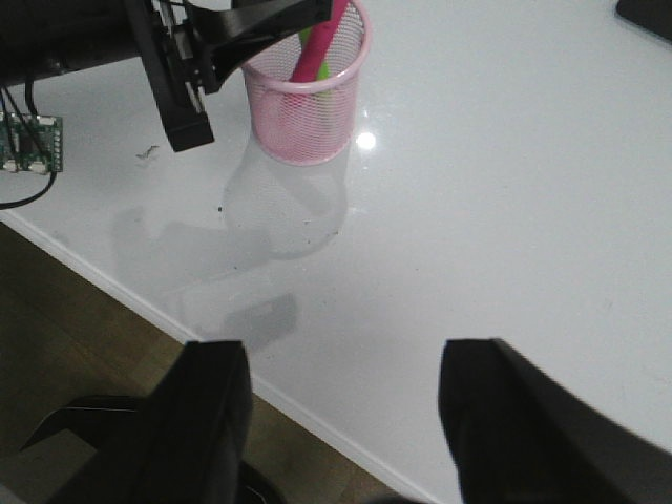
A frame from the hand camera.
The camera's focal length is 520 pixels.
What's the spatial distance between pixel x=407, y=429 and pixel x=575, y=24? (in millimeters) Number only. 377
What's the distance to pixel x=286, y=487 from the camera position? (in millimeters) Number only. 1016
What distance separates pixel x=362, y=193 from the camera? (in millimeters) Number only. 395
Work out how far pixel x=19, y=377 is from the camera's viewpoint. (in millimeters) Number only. 1078
